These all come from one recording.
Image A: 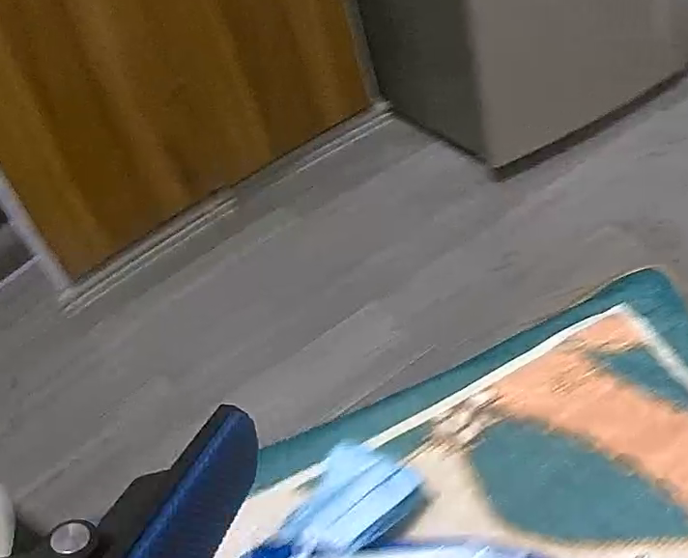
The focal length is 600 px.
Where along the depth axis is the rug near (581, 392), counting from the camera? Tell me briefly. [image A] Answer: Around 33.6 cm.
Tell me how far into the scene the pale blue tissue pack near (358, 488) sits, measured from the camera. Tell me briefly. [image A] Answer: Approximately 29.6 cm.
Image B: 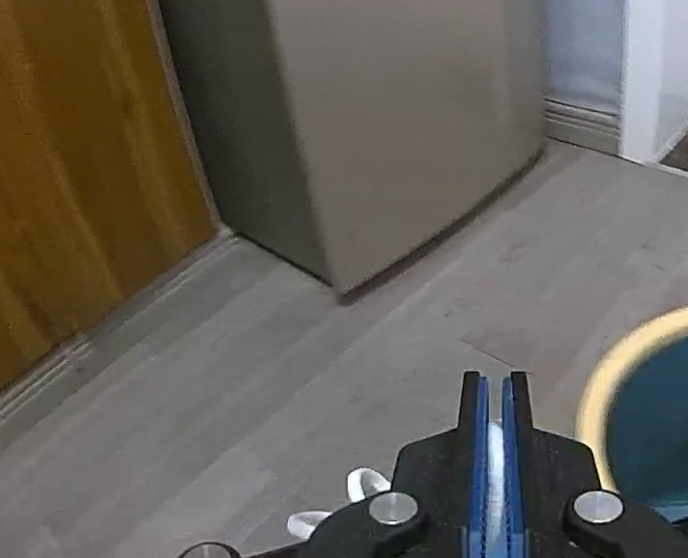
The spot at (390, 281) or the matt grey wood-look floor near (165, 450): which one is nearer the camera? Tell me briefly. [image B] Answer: Should be the matt grey wood-look floor near (165, 450).
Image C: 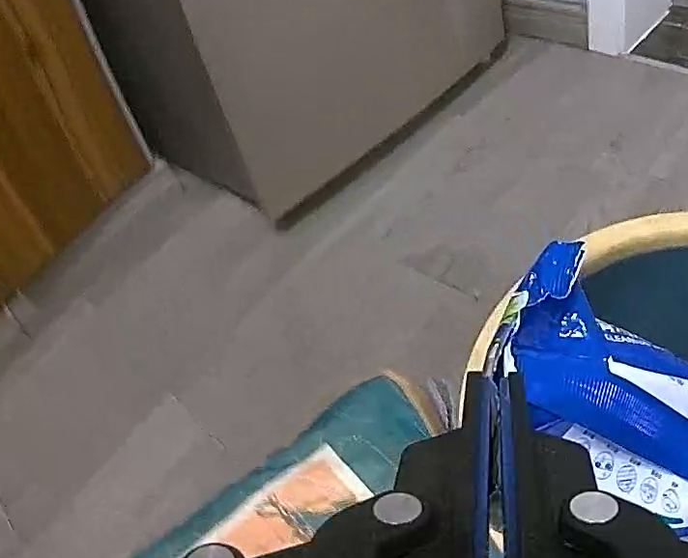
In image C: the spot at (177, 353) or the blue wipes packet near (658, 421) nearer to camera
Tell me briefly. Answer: The blue wipes packet near (658, 421) is nearer.
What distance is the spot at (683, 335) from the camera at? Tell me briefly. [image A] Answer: 33.0 cm.
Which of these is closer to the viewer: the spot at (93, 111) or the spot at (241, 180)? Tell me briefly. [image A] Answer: The spot at (93, 111) sits closer.
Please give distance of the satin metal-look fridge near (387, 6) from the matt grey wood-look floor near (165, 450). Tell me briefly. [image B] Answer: My estimate is 66.8 cm.
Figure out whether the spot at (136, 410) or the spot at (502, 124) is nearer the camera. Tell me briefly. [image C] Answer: It looks like the spot at (136, 410) is nearer.
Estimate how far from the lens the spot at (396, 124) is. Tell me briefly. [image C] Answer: 90.0 cm or so.
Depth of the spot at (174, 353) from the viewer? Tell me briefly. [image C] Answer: 75.3 cm.
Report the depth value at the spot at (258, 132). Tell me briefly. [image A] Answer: Around 91.8 cm.
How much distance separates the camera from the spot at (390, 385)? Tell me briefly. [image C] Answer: 35.9 cm, roughly.
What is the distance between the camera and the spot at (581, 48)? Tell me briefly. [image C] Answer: Roughly 98.4 cm.
